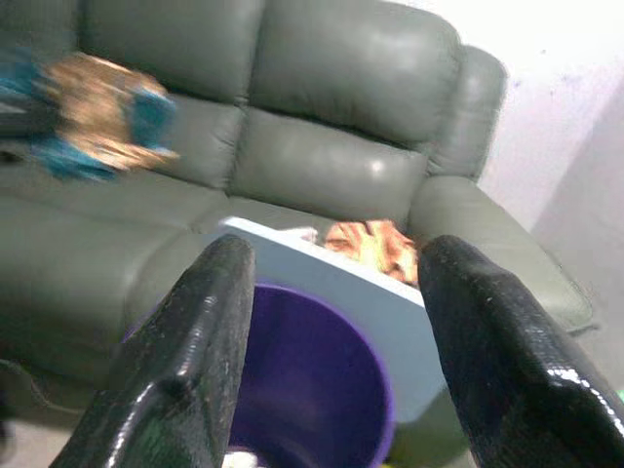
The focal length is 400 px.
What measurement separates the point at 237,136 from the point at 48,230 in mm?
507

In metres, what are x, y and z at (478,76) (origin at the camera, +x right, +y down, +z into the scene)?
(0.454, -0.418, 1.053)

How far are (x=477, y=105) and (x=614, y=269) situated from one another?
1.759ft

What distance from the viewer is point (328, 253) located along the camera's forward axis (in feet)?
1.74

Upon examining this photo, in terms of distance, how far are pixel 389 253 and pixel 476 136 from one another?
0.44m

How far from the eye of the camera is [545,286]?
27.43 inches

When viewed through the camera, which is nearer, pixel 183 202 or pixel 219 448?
pixel 219 448

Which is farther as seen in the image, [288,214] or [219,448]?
[288,214]

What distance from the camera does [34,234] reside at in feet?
2.65

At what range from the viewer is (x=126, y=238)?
82.2 centimetres

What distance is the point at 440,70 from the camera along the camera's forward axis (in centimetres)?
99.9

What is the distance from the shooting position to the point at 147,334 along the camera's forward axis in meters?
0.06

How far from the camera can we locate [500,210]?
928 millimetres

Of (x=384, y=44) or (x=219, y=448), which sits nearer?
(x=219, y=448)

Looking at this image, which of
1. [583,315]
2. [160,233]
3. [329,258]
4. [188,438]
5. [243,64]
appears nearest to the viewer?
[188,438]

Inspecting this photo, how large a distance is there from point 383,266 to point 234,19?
74.0 cm

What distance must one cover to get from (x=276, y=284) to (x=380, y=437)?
245 mm

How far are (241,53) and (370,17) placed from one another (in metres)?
0.35

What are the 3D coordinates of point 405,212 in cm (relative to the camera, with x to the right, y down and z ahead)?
(25.5, -5.2, 105.2)

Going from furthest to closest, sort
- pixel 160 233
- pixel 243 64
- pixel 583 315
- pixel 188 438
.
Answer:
1. pixel 243 64
2. pixel 160 233
3. pixel 583 315
4. pixel 188 438

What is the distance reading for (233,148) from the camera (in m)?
1.09

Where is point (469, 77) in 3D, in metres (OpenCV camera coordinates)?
(0.428, -0.412, 1.046)

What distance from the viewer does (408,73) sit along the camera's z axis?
979 millimetres
